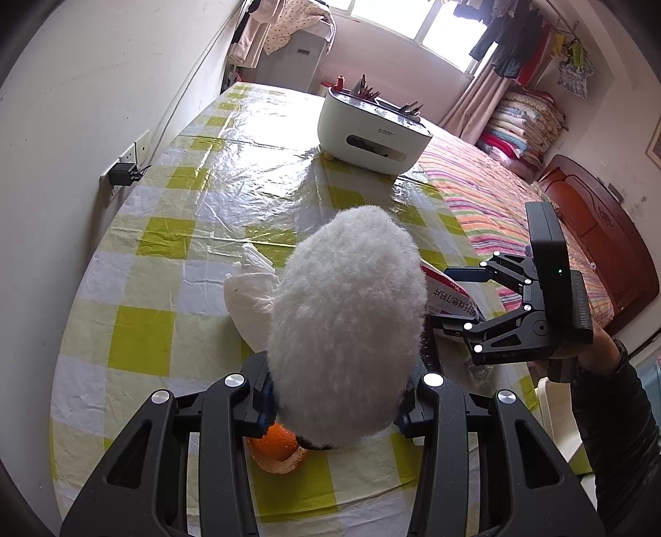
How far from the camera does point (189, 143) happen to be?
33.4cm

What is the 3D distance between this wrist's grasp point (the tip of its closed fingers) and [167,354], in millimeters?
131

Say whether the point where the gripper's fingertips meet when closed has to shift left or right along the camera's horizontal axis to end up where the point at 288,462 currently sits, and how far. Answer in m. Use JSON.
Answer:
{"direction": "left", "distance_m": 0.027}

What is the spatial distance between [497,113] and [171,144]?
121.39 inches

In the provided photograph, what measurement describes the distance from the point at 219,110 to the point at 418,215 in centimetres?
48.6

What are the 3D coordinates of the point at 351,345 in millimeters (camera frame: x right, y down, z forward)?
(6, 22, 72)

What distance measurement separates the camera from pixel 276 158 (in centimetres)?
38.2

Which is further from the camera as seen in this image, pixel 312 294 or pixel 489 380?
pixel 489 380

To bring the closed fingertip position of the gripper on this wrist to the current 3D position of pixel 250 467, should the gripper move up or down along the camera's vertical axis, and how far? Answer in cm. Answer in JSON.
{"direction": "down", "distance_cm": 10.0}

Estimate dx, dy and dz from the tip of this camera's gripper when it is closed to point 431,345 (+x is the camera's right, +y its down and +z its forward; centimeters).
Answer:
(10.7, 4.4, 11.9)

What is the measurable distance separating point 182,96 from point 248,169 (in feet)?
2.391

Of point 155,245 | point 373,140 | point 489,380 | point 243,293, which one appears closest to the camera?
point 243,293

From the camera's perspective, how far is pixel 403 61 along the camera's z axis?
1.824m

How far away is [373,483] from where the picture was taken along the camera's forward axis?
0.476ft

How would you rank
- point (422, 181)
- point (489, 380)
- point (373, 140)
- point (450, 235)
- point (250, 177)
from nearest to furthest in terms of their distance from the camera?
point (489, 380) → point (250, 177) → point (373, 140) → point (450, 235) → point (422, 181)

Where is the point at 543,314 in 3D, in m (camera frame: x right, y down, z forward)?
(0.181, 0.037, 0.159)

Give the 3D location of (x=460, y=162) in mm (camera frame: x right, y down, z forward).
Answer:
(491, -417, 820)

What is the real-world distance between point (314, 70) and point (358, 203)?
1.819 m

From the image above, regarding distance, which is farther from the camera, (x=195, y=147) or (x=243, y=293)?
(x=195, y=147)

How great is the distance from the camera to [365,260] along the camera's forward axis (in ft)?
0.263

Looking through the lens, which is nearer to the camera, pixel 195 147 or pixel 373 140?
pixel 195 147

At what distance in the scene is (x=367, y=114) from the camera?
0.351 meters

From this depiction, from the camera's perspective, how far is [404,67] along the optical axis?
1868mm

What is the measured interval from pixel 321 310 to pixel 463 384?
9.43 inches

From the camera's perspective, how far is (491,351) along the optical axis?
0.549 ft

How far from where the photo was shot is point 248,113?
1.567ft

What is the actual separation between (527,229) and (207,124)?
978 mm
